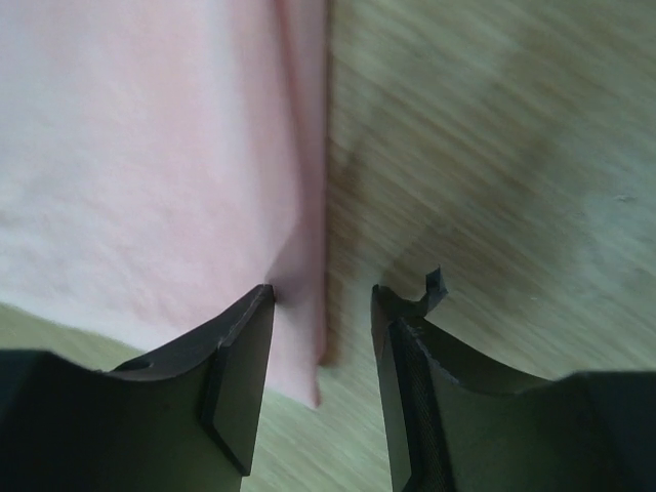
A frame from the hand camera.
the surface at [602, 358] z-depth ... 13 cm
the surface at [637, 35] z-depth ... 9 cm
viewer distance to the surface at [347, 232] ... 14 cm
